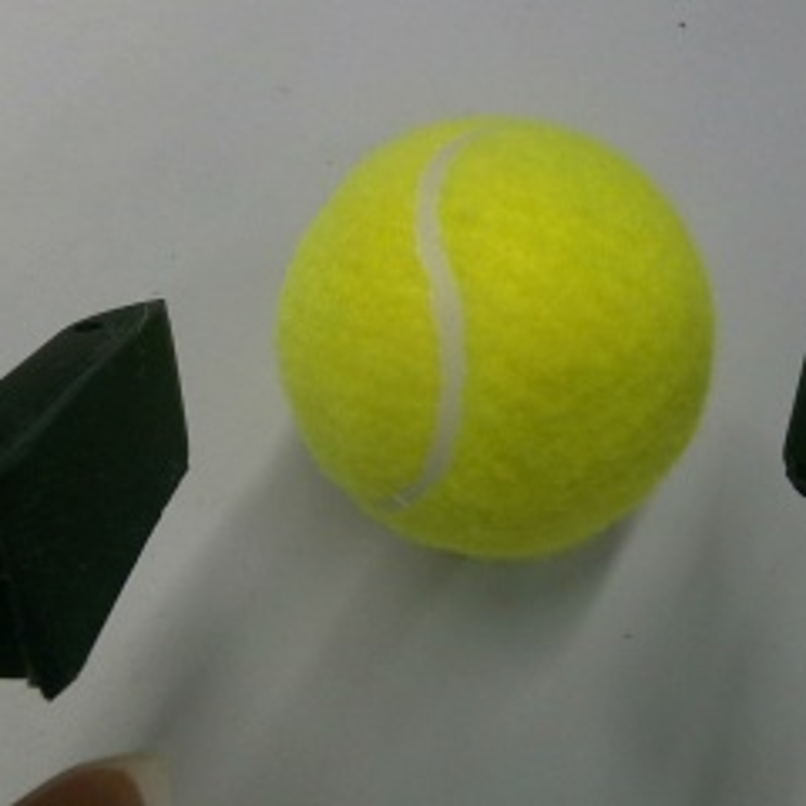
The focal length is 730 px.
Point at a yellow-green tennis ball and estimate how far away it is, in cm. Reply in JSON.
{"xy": [495, 310], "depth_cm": 8.5}
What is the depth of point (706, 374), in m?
0.10
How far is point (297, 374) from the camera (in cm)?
10.0
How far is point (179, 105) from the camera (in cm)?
16.7
